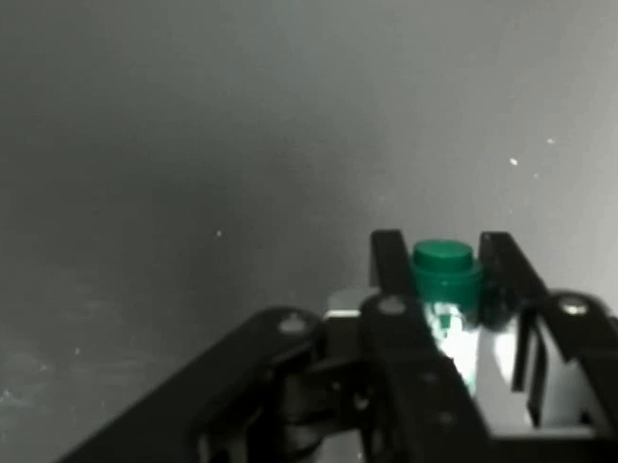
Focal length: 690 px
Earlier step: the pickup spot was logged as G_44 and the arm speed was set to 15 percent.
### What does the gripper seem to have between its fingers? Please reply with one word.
Marker

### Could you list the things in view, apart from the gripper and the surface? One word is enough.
Marker

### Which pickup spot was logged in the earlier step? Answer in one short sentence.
The pickup spot was logged as G_44.

### If I'm looking through this camera, how far away is the marker located at (x=447, y=272)?
16.3cm

### Quick one: depth of the surface at (x=105, y=376)?
23.3cm

### How far does the camera sit from the surface at (x=263, y=327)?
11.9cm

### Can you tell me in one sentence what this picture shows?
A black robotic gripper holds a green-and-white cylindrical object, which looks like a marker, above a plain grey surface with a few small pale specks.

